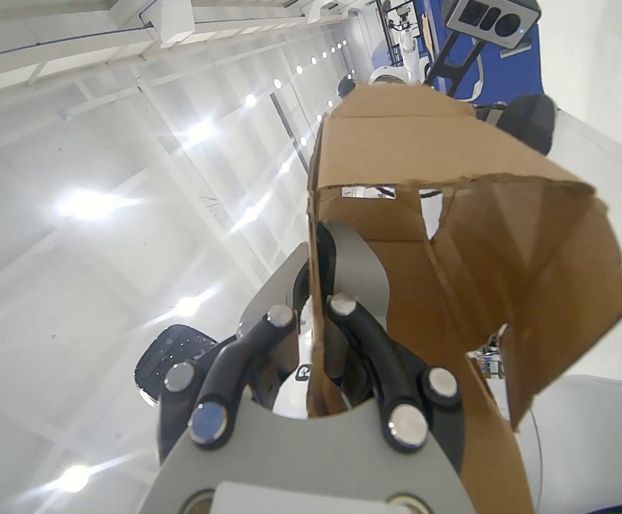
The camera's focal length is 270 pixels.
[request] distance from camera to the spot at <40, 449> (feet)?
[reply] 9.7 feet
[request] distance from camera to the spot at <219, 310> (feet)?
[reply] 15.1 feet
[request] distance from camera to the spot at <146, 331> (feet)?
[reply] 12.5 feet
[request] distance from camera to the spot at <59, 345> (feet)?
[reply] 10.2 feet
[request] distance from camera to the spot at <590, 15> (feet)?
[reply] 1.1 feet
